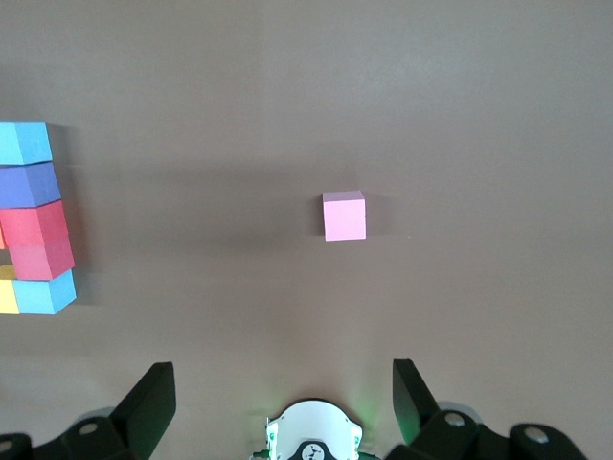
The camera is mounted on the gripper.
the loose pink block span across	62 mm
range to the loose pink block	545 mm
